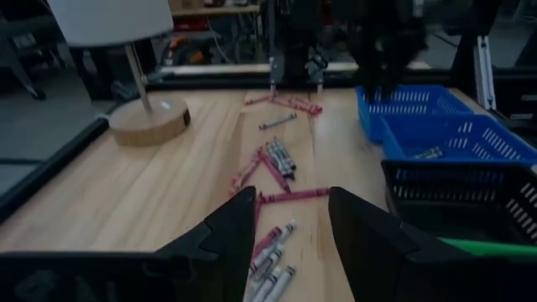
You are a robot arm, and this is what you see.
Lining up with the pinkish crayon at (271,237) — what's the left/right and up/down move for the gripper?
9 mm to the left and 128 mm down in the gripper's own frame.
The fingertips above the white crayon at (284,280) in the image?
Yes.
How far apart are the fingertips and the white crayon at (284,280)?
Around 171 mm, I'd say.
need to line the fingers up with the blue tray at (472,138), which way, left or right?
Right, as far as I can tell.
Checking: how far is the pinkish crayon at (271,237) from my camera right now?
Approximately 290 mm.
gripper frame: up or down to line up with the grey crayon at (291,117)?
In the end effector's frame, the vertical direction toward the grey crayon at (291,117) is down.
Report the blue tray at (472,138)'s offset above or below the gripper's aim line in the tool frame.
The gripper's vertical error to the blue tray at (472,138), expressed in its own frame, is 59 mm down.
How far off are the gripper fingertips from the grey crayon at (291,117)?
420 mm away.
